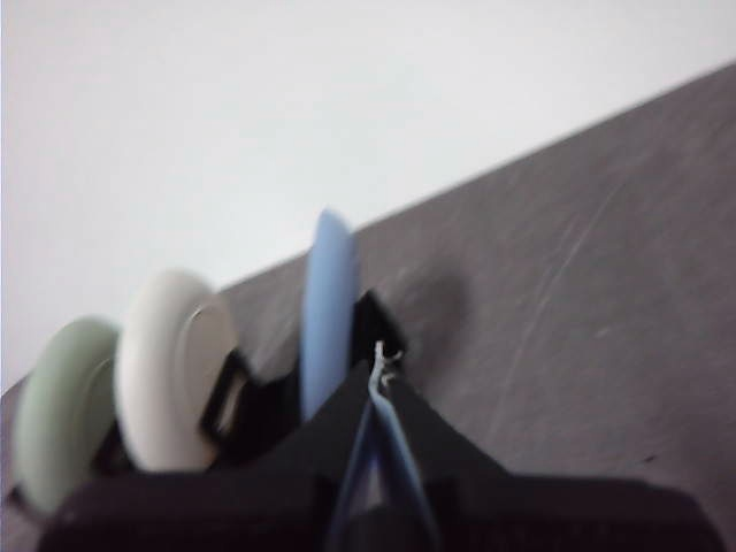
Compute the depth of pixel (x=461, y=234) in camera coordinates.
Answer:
about 25.7 inches
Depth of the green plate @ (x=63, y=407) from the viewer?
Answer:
about 17.9 inches
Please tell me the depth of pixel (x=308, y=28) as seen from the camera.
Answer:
about 26.6 inches
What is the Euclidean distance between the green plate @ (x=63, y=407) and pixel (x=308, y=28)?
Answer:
about 20.6 inches
